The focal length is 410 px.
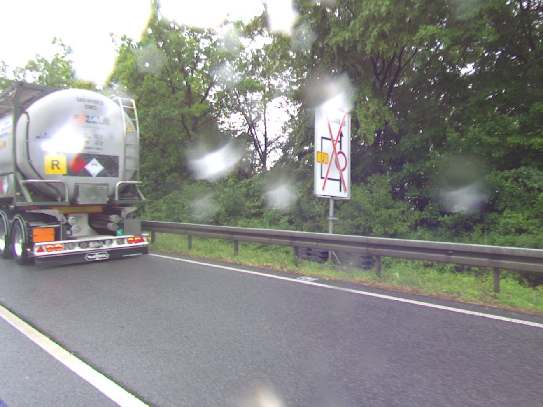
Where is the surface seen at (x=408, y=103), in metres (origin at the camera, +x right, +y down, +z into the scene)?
(3.90, -2.75, 11.27)

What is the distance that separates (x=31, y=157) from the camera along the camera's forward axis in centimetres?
856

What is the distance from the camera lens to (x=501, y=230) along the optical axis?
8246 mm

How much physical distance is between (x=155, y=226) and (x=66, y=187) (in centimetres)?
189

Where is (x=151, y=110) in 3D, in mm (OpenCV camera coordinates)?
(-2671, -2023, 9467)

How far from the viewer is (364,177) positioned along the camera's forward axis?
448 inches

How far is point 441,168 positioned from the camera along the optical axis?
9334 mm

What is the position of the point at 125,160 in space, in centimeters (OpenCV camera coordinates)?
(-306, -89, 901)

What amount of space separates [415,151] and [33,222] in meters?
8.91

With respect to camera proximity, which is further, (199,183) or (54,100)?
(199,183)

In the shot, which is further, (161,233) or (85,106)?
(161,233)

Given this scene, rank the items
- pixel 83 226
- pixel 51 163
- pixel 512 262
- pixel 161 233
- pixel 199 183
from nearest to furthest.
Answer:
1. pixel 512 262
2. pixel 51 163
3. pixel 83 226
4. pixel 161 233
5. pixel 199 183

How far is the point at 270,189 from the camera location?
13.7m

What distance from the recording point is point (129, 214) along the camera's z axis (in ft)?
30.3

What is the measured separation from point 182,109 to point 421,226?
11.3 metres

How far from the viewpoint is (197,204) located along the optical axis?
15.4 meters

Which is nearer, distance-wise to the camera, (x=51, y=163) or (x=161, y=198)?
(x=51, y=163)

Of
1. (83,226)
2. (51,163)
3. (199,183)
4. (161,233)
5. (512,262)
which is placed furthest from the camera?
(199,183)

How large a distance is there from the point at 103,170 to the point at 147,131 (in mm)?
1218

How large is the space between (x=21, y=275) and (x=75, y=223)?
1.32 m

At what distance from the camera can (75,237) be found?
8.27 m

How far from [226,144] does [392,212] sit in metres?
15.1

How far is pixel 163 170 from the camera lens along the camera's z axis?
938 cm
